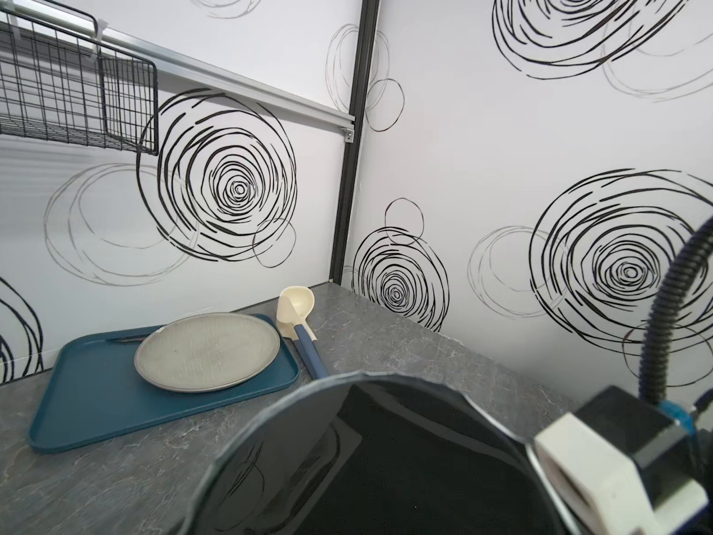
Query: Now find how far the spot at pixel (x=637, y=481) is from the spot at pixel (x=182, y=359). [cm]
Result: About 54.4 cm
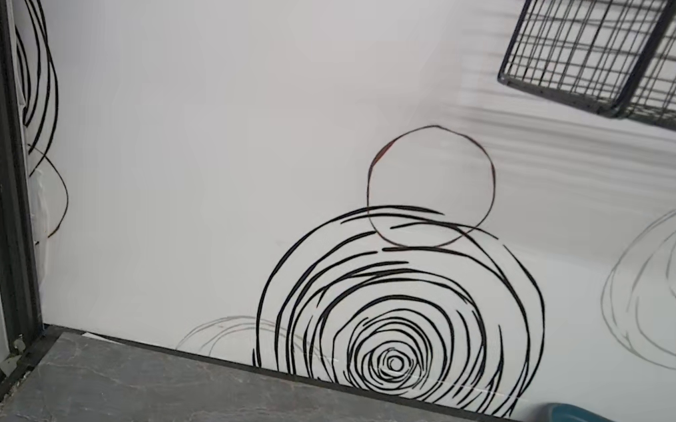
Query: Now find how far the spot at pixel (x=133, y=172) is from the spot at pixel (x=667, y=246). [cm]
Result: About 52.7 cm
